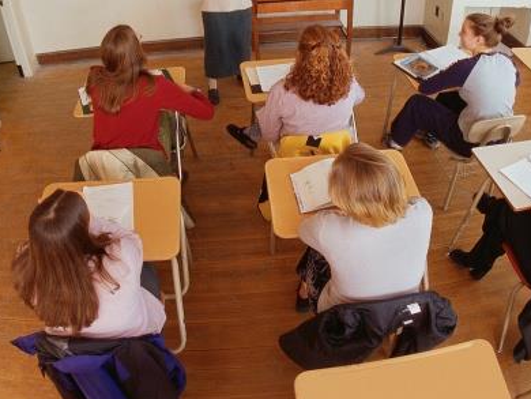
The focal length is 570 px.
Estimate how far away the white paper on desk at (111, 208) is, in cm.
236.3
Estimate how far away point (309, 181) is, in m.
2.424
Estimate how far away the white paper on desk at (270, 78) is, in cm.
336.4
